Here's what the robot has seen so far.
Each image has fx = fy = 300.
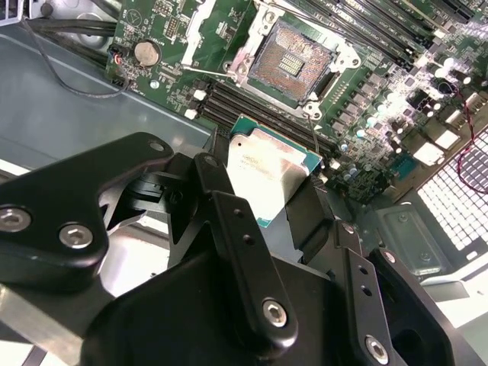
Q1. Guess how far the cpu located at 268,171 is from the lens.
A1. Looks like 14.8 cm.

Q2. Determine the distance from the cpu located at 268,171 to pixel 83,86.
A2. Roughly 19.5 cm in a straight line.

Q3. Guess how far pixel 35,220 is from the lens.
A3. Looks like 6.2 cm.

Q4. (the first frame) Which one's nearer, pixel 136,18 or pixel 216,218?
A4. It's pixel 216,218.

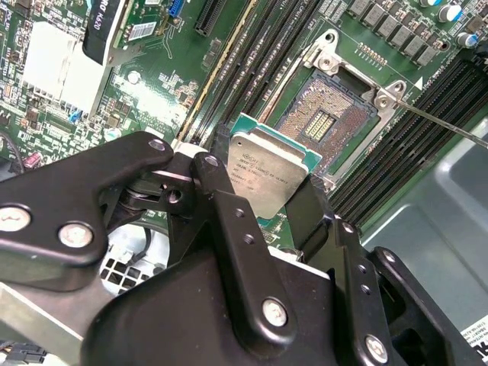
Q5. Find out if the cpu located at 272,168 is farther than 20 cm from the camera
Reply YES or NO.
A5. NO

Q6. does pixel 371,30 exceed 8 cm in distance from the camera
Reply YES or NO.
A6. YES

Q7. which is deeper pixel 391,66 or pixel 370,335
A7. Pixel 391,66 is the farther one.

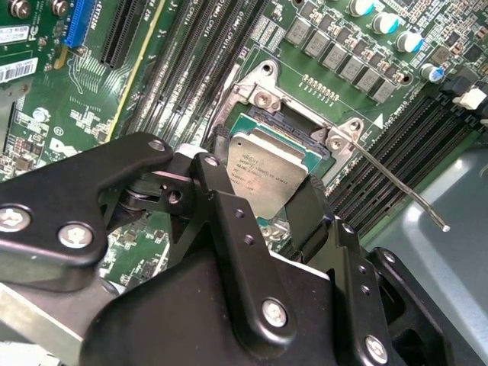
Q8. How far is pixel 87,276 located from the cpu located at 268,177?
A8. Approximately 10.1 cm.

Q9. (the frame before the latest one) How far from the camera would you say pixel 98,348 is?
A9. Somewhere near 5.2 cm.

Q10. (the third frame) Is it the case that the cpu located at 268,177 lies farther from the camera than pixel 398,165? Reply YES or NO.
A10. NO

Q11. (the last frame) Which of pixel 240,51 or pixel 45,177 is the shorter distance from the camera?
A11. Pixel 45,177 is closer to the camera.

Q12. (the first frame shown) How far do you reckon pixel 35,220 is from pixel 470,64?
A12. ~32.5 cm

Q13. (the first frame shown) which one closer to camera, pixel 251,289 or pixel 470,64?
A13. It looks like pixel 251,289 is nearer.

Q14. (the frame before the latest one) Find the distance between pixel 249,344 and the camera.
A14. Looks like 6.0 cm.

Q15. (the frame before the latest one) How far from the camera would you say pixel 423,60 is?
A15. It's 17.8 cm away.

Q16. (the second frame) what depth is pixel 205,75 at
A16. I'd estimate 19.2 cm.

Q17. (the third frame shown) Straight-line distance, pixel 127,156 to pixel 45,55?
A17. They're about 7.4 cm apart.

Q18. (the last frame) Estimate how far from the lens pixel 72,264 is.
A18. About 5.7 cm.

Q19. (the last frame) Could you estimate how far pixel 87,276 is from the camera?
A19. I'd say 6.1 cm.

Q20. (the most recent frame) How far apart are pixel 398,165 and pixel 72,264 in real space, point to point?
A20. That's roughly 16.9 cm.

